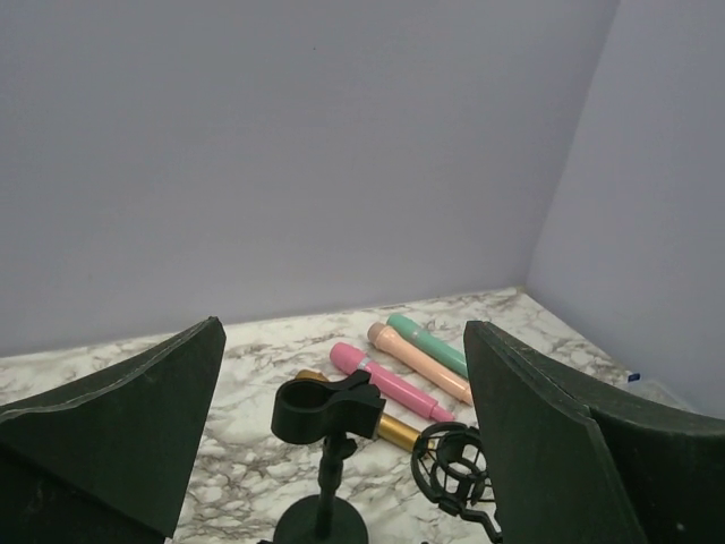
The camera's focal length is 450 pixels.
Does the spot at pixel [113, 326] appear deeper in the image than the spot at pixel [515, 231]? Write 1 for yes and 0 for no.
=> 0
Tell me how far into the scene the spot at pixel [688, 299] sits, measured from the camera.
=> In camera coordinates, the spot at pixel [688, 299] has a depth of 81.7 centimetres.
which one is more distant the spot at pixel [420, 61] or the spot at pixel [296, 26]
=> Of the two, the spot at pixel [420, 61] and the spot at pixel [296, 26], the farther is the spot at pixel [420, 61].
